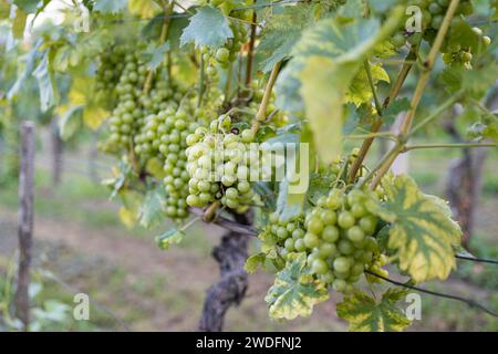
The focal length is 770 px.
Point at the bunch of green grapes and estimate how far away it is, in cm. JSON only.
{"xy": [334, 232], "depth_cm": 89.6}
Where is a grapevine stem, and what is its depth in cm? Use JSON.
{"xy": [385, 105], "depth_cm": 97.9}
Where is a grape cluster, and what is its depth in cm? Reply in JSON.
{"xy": [169, 153], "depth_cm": 129.4}
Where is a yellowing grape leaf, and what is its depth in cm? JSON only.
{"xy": [331, 73], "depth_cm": 75.2}
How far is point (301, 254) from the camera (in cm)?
99.5
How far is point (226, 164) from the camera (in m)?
1.015
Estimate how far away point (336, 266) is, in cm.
89.8
